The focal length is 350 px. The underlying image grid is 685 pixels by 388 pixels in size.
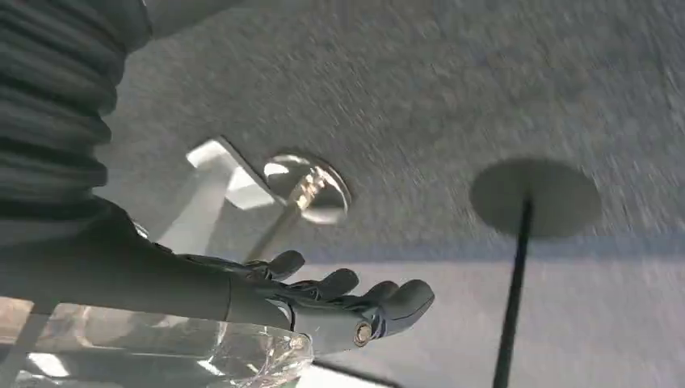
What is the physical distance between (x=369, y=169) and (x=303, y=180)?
26.0 centimetres

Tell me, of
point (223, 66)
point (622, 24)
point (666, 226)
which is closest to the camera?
point (622, 24)

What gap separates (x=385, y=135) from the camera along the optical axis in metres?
0.83

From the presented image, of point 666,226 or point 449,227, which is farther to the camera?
point 449,227

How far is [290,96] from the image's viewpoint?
0.87m

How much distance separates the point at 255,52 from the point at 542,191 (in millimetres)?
719

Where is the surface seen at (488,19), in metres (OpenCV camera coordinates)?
(0.235, -0.286, 0.560)

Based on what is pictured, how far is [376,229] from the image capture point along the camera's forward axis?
1.11m

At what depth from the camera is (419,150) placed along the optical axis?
0.81 m

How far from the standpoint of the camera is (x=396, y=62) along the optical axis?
685 mm

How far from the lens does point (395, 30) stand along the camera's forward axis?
64.0cm

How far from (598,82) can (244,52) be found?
728mm

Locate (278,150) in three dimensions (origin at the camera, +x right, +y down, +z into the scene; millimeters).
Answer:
(-194, -137, 1048)

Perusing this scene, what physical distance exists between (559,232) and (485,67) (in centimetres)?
43.8

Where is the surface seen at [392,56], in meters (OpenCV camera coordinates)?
(0.096, -0.273, 0.679)

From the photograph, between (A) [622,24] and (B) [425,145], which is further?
(B) [425,145]

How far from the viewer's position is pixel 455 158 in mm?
781

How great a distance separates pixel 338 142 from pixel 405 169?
0.19 m

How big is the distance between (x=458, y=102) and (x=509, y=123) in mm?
104

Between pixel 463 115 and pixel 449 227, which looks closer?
pixel 463 115

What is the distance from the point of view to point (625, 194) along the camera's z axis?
0.67 metres

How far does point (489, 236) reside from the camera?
2.980 feet

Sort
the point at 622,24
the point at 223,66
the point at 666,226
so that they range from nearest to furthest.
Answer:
the point at 622,24 → the point at 666,226 → the point at 223,66
